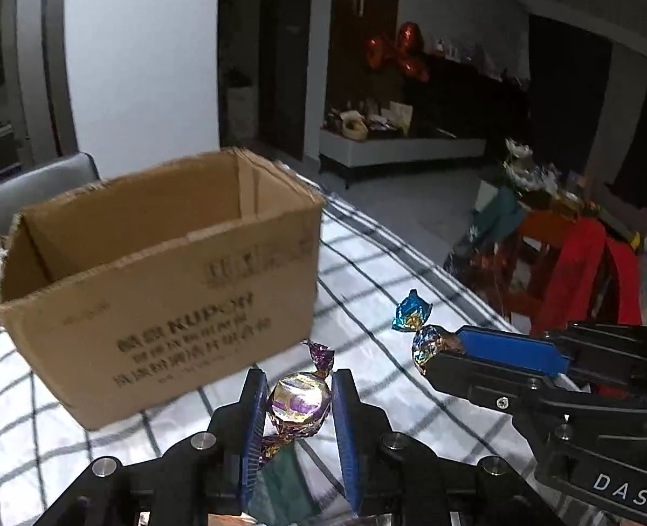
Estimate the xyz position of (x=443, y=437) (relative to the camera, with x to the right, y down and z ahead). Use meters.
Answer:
(0.105, 0.145, 0.241)

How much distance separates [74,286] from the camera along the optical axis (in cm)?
14.1

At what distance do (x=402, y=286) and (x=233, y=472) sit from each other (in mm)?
354

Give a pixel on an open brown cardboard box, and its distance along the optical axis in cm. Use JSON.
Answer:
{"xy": [162, 279], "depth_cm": 17.8}

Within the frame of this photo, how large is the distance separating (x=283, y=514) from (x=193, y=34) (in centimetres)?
141.4

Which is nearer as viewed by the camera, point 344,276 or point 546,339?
point 546,339

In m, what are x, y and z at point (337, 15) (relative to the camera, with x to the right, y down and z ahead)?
(0.142, -1.812, 1.924)

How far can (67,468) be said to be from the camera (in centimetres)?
16.9

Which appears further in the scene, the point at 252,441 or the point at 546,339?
the point at 546,339

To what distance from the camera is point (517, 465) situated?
0.215 metres

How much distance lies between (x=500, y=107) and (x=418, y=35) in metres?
1.570

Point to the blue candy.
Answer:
(416,327)

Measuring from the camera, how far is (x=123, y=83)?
939mm

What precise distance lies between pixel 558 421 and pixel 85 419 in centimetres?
29.4

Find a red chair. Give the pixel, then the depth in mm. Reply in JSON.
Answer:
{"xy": [578, 273], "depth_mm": 491}

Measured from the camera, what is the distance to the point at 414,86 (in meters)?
2.518

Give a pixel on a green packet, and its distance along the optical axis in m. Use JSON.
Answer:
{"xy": [286, 490], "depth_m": 0.189}

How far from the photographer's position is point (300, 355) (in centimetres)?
30.2

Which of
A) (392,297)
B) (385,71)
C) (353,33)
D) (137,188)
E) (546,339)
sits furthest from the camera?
(385,71)

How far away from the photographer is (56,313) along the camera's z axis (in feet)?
0.459

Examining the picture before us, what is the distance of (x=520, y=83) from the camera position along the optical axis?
322.9 centimetres
